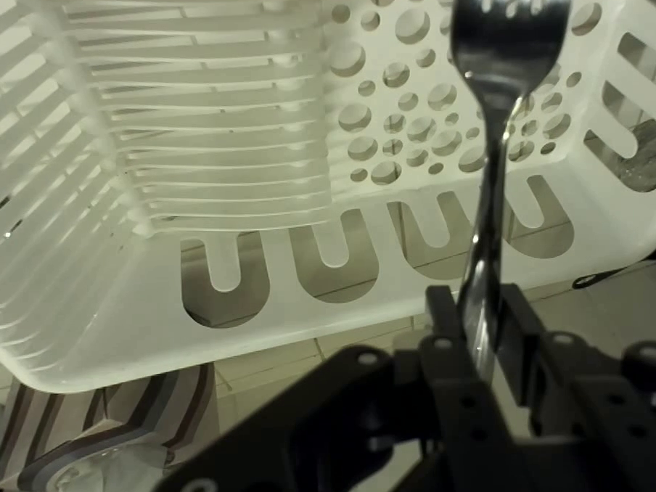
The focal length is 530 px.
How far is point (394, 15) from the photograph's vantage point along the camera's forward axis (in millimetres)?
330

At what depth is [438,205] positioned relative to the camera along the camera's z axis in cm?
43.1

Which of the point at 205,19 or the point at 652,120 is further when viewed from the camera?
the point at 652,120

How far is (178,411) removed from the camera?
1.440 ft

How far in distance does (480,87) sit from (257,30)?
199mm

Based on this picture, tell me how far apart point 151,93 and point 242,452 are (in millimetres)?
292

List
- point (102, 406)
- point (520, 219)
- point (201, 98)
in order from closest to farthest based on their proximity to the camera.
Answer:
point (201, 98)
point (102, 406)
point (520, 219)

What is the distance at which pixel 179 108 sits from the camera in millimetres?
345

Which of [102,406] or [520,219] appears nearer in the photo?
[102,406]

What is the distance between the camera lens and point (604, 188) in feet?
1.372

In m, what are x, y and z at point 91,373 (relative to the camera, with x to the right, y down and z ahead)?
(-0.150, 0.082, 0.356)

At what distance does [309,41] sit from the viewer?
1.068 ft

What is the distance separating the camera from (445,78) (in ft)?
1.215

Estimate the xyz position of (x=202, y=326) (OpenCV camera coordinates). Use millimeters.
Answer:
(-91, 59, 402)

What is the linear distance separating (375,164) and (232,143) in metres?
0.114

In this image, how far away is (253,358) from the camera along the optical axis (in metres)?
0.611

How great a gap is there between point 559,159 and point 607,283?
0.937 ft

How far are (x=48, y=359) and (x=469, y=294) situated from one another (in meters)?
0.289

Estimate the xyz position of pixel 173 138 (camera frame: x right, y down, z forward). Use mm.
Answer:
(-99, -70, 359)

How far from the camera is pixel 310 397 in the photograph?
106 mm

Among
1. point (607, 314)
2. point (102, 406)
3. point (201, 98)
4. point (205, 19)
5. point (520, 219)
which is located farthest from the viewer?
point (607, 314)

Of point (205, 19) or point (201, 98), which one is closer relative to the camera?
point (205, 19)

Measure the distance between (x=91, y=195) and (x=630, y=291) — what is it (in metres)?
0.609
